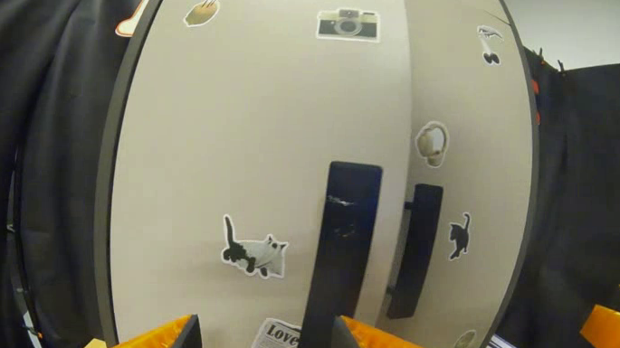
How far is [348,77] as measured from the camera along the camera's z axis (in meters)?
0.190

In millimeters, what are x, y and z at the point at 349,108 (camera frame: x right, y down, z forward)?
(27, -49, 187)

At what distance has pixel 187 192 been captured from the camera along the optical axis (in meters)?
0.202

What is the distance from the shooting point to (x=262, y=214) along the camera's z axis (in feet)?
0.634

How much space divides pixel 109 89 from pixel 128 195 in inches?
20.60

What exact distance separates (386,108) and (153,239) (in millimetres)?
209

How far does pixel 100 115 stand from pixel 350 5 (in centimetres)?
62.4

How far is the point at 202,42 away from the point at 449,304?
38.3 cm

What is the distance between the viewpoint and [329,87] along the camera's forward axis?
0.192 m

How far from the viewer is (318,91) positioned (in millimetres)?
193

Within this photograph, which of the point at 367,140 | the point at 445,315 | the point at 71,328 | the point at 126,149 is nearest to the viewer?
the point at 367,140

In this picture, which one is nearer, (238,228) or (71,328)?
(238,228)

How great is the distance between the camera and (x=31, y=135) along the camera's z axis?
43.0 cm

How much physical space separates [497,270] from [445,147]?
0.588 ft

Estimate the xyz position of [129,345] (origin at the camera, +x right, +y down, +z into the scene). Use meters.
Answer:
(-0.076, 0.084, 0.085)

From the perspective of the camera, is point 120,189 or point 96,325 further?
point 96,325

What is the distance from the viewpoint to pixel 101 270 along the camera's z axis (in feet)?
0.685

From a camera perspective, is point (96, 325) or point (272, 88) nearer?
point (272, 88)

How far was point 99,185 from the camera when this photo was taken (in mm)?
217

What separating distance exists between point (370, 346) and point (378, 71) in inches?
7.34

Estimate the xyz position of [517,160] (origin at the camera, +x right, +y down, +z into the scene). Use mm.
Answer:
(247, -23, 278)

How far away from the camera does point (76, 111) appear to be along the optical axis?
0.511m

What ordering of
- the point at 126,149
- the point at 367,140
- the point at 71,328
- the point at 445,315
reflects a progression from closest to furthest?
the point at 367,140
the point at 126,149
the point at 445,315
the point at 71,328
